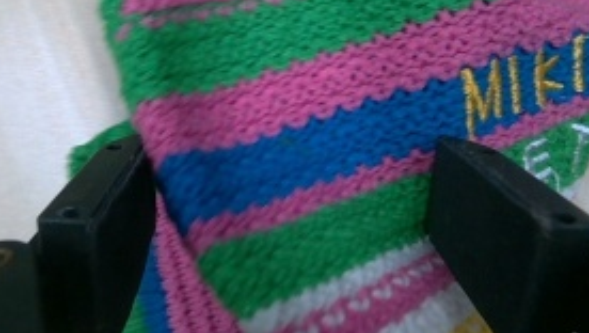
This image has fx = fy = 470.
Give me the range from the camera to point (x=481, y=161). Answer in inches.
The depth is 3.3 in.
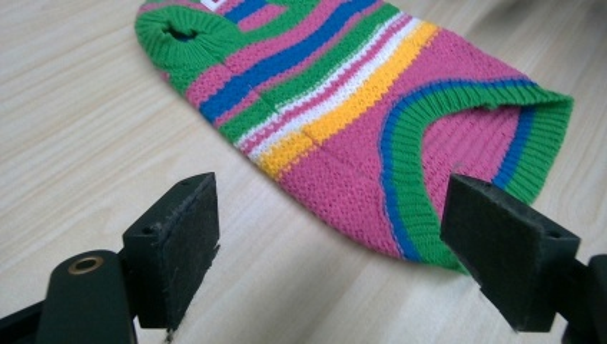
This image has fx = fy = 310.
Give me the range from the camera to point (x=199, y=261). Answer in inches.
The depth is 3.3 in.
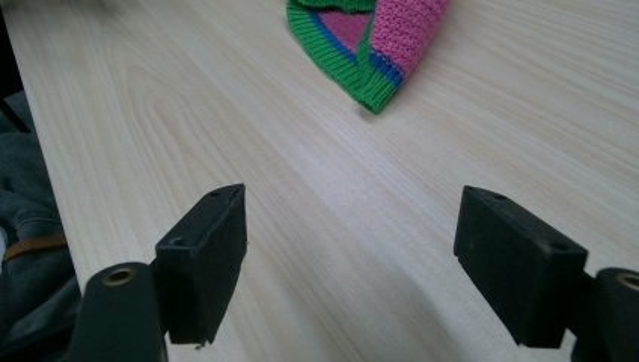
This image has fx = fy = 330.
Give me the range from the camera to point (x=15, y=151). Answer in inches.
The depth is 13.0 in.
